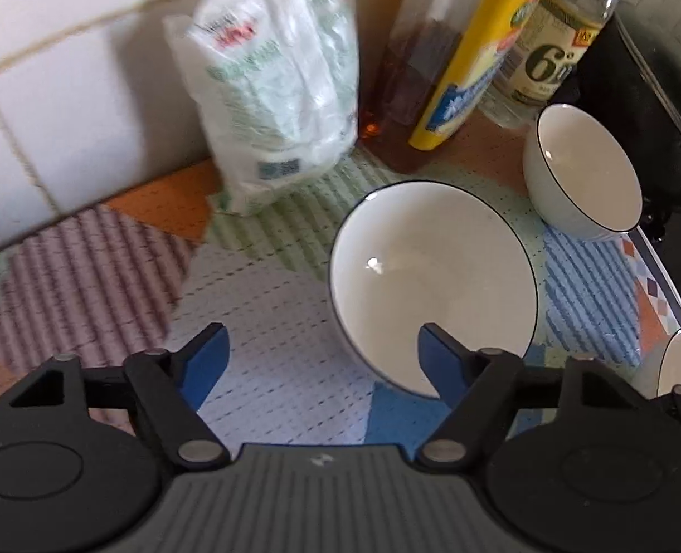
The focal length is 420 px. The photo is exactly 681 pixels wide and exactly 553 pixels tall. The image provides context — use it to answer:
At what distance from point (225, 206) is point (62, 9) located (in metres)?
0.161

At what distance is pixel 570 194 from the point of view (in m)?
0.321

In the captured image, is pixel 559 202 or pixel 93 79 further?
pixel 559 202

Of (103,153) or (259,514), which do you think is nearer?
(259,514)

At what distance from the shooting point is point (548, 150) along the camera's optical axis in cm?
30.6

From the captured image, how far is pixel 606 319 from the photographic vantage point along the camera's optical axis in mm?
305

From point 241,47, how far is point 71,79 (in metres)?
0.084

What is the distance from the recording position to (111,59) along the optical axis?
150 mm

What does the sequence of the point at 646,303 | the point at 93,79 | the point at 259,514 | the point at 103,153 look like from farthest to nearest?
the point at 646,303, the point at 103,153, the point at 93,79, the point at 259,514

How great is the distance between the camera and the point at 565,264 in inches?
12.35

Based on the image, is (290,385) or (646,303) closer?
(290,385)

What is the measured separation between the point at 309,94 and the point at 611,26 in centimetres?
38.0

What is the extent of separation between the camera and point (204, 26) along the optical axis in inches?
5.44

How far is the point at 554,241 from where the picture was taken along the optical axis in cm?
31.9

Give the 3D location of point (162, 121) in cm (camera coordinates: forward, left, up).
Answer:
(20.9, 10.3, 8.8)

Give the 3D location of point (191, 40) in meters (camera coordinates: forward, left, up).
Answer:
(0.139, 0.060, 0.095)

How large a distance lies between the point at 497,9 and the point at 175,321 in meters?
0.245

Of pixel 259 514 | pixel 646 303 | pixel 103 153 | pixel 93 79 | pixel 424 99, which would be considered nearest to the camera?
pixel 259 514

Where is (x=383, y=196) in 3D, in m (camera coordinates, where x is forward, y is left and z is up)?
(0.220, -0.023, 0.043)

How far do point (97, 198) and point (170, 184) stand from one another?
51 millimetres

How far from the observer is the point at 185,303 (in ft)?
0.758

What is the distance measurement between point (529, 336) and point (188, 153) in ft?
0.787

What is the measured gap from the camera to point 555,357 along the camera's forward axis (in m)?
0.279
